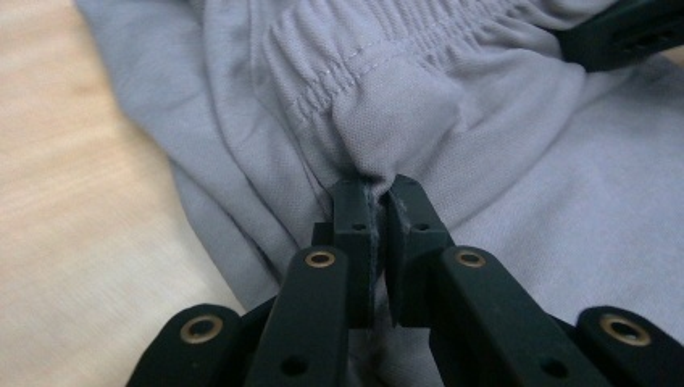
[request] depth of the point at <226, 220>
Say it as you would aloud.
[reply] Ten centimetres.
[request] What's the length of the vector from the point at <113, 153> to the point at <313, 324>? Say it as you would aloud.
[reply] Eleven centimetres.
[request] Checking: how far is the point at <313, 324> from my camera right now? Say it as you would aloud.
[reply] Six centimetres.
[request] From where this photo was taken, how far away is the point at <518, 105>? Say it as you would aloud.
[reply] Twelve centimetres.
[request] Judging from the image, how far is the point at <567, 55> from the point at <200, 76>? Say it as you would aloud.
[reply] Fourteen centimetres.
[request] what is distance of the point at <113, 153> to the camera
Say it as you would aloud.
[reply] Twelve centimetres.
